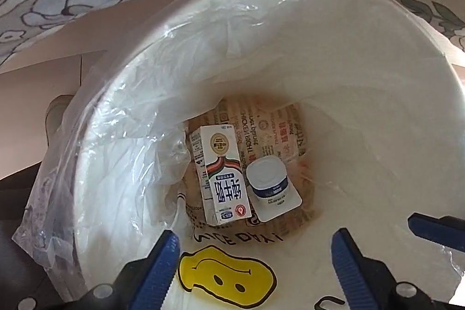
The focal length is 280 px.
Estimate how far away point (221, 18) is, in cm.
11.2
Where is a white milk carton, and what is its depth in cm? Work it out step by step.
Location: (221, 176)
Edge pixels: (209, 125), (230, 223)
Apparent size = √((230 − 209)² + (223 − 125)²) = 100 px
True size ≈ 12.0 cm
Distance from the camera = focal length × true size ÷ apparent size = 280 × 12.0 ÷ 100 = 33.6 cm
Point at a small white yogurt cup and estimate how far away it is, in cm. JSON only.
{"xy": [271, 187], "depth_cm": 33.1}
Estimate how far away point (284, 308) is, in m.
0.230
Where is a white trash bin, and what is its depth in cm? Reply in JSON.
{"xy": [416, 52], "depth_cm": 13.6}
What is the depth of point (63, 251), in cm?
9.2
